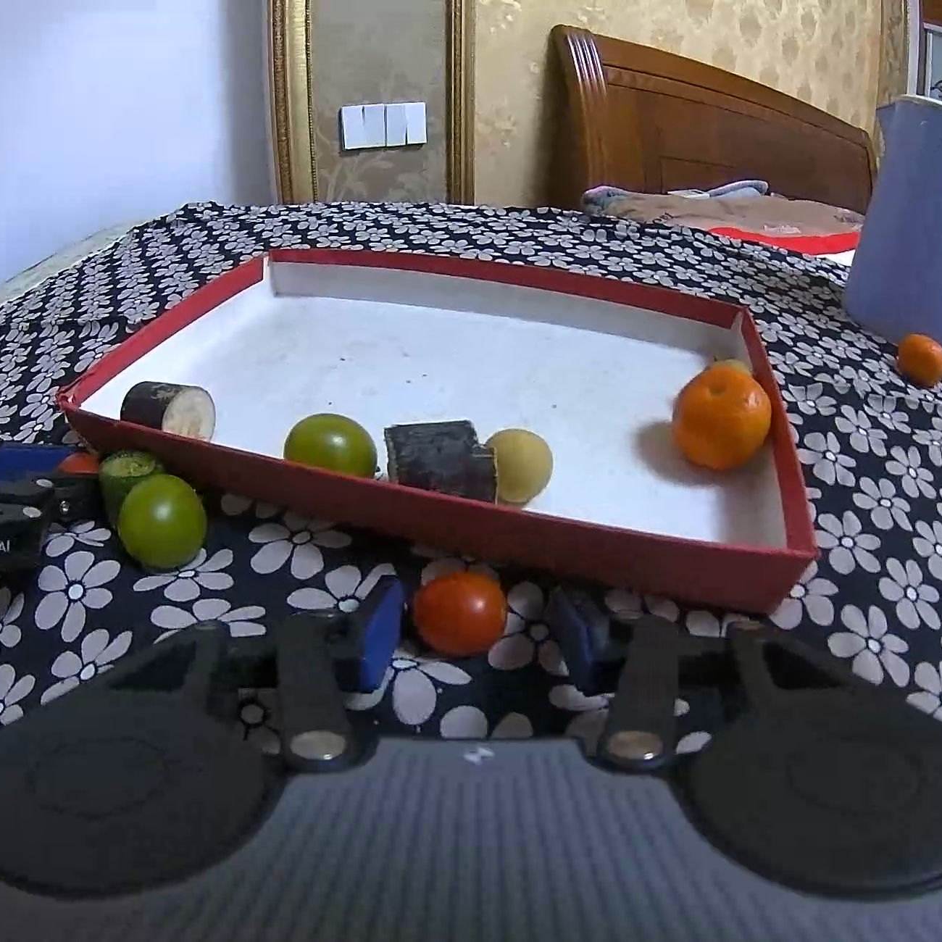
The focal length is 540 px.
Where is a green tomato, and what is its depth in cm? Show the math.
Pixel: (333, 443)
Opposite edges: (289, 432), (376, 452)
Span in pixels = √((376 − 289)² + (452 − 432)²) = 89 px
Actual span ≈ 3.3 cm
Distance = focal length × actual span ÷ span in pixels = 540 × 3.3 ÷ 89 = 20.0 cm
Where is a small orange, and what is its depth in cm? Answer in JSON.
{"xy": [921, 358], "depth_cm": 29.5}
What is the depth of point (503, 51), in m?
0.945
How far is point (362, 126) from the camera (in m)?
0.886
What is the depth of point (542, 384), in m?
0.268
